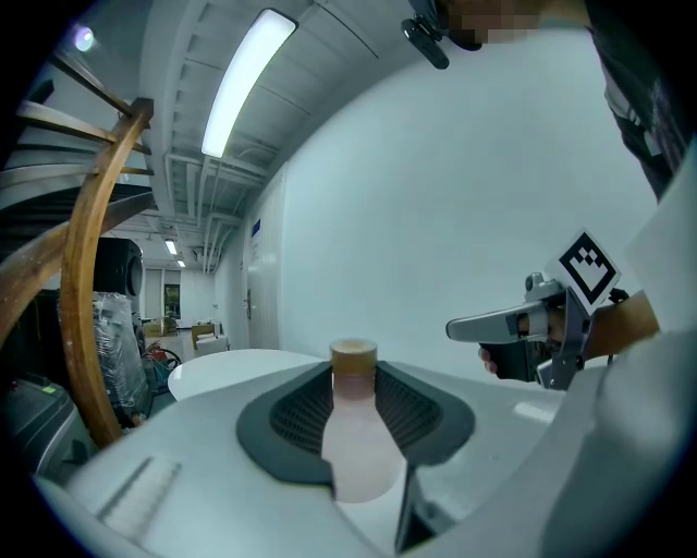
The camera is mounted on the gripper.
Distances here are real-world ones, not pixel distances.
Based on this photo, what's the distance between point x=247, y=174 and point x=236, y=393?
187.3 centimetres

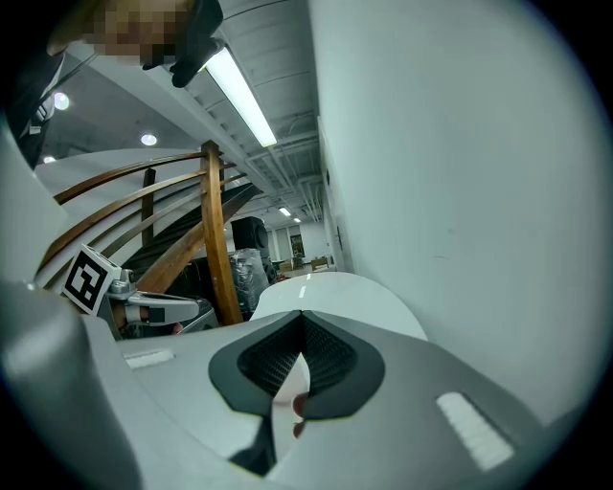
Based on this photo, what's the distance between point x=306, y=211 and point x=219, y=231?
273.2 centimetres

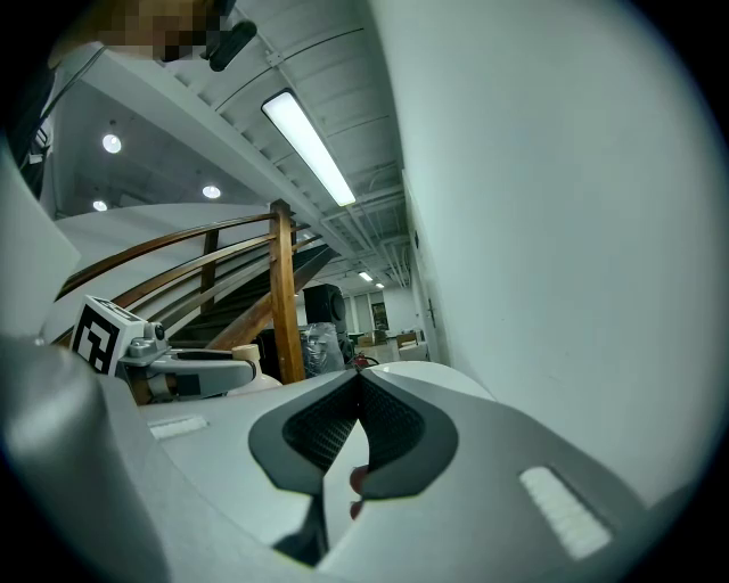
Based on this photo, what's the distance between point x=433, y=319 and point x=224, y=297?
264.4 centimetres

